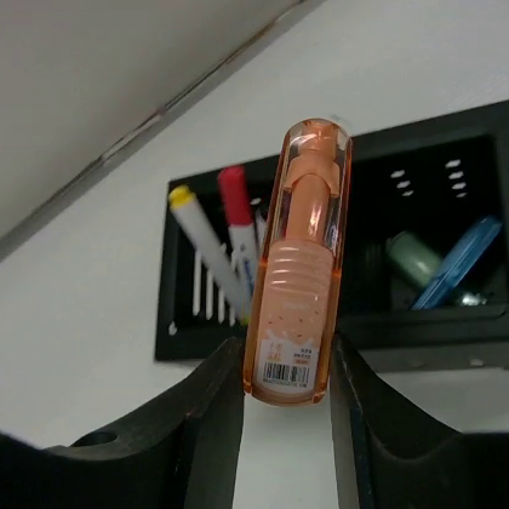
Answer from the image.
Determine whether the organizer at pixel (x=400, y=342) must move left or right to become horizontally centred in the image.
Left
The organizer at pixel (x=400, y=342) is fixed in place; which horizontal direction should the orange capped tube at pixel (x=302, y=270) be shifted to reach it?
Right
Is the orange capped tube at pixel (x=302, y=270) less than 6 cm wide from edge to edge?
Yes
